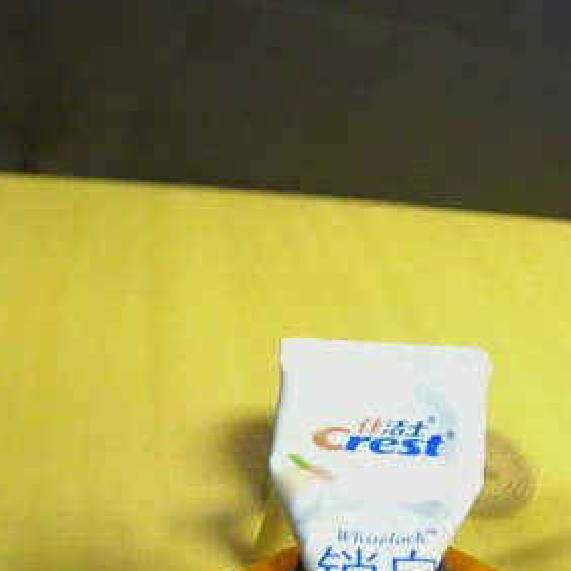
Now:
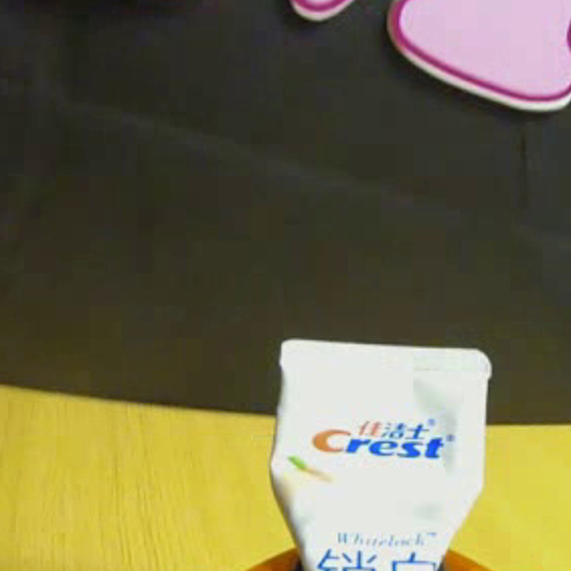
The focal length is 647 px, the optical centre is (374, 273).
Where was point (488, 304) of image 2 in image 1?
[504, 115]
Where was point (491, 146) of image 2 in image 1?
[494, 5]
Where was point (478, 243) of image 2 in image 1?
[492, 74]
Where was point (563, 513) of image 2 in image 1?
[562, 277]
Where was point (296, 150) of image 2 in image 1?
[360, 13]
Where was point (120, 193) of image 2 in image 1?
[244, 45]
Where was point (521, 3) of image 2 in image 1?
out of view
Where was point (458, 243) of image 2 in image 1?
[477, 74]
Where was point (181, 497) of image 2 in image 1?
[288, 247]
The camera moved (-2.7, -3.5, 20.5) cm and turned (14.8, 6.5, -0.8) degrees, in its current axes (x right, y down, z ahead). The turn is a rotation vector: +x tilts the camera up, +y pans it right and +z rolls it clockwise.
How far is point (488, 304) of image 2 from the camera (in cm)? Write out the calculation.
Same point in image 1: (504, 115)
Lens distortion: too large to triangulate
Depth by eye ≈ 49.4 cm
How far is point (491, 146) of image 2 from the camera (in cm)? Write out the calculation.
Same point in image 1: (494, 5)
Lens distortion: too large to triangulate
Depth by eye ≈ 41.6 cm
